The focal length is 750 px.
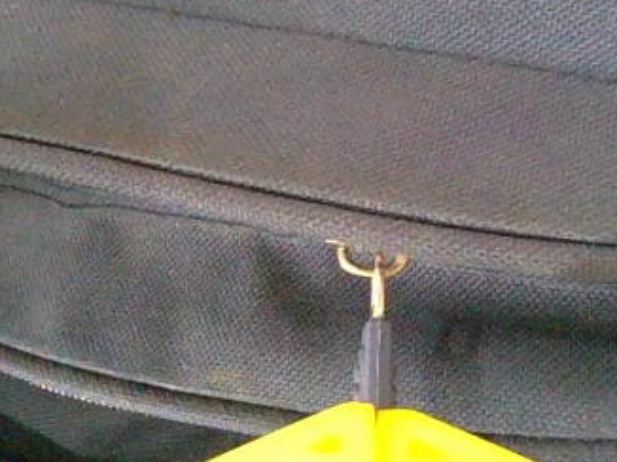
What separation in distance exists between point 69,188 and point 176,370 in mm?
40

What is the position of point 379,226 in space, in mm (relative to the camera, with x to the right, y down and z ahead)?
(11, -1, 113)

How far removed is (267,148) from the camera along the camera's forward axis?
0.397 feet

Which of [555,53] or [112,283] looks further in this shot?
[112,283]

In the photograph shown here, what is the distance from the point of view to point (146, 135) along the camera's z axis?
0.416 feet

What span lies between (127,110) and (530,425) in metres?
0.086

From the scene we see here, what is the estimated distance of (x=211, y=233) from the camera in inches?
5.39

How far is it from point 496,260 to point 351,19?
4.7cm

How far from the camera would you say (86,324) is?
0.471ft

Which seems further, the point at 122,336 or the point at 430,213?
the point at 122,336

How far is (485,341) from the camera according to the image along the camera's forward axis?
0.411 ft

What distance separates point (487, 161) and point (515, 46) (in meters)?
0.020

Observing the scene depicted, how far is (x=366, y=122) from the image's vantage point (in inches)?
4.69

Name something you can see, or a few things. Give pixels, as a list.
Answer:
- zipper (371,355)

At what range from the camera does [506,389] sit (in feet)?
0.407

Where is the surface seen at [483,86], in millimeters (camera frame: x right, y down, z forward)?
(28, -23, 117)

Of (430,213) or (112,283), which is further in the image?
(112,283)

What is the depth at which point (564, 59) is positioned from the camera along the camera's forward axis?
0.371ft
